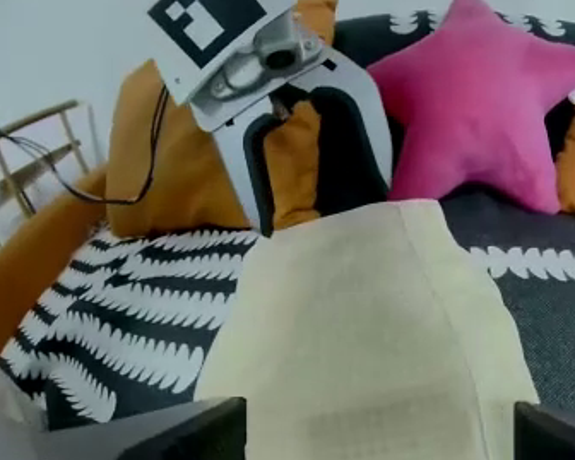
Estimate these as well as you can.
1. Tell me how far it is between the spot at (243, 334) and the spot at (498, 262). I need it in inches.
roughly 10.2 inches
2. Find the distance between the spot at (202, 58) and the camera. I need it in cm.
Somewhere near 15.9 centimetres.
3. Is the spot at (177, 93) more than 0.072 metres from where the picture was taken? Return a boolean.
true
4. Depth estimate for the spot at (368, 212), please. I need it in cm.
I'd say 29.9 centimetres.
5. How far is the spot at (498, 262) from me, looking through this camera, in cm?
About 19.4 centimetres.
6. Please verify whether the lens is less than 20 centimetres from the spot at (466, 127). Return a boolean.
false
